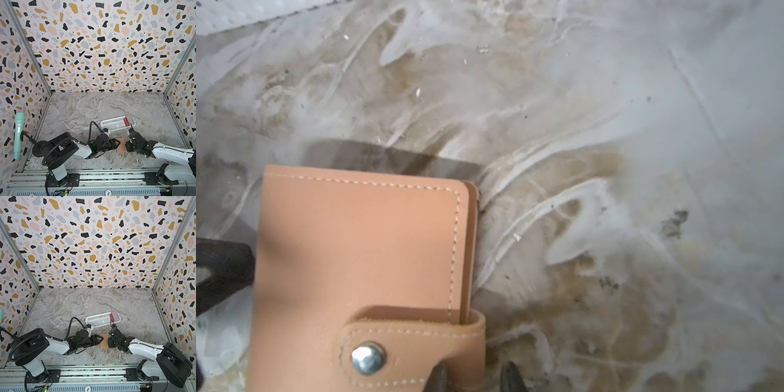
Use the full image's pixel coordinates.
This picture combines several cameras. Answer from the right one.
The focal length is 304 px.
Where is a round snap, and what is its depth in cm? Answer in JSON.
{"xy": [367, 358], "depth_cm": 9.3}
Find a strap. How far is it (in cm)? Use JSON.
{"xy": [410, 337], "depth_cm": 9.3}
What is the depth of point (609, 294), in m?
0.09
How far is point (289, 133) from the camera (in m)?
0.13
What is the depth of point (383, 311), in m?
0.10
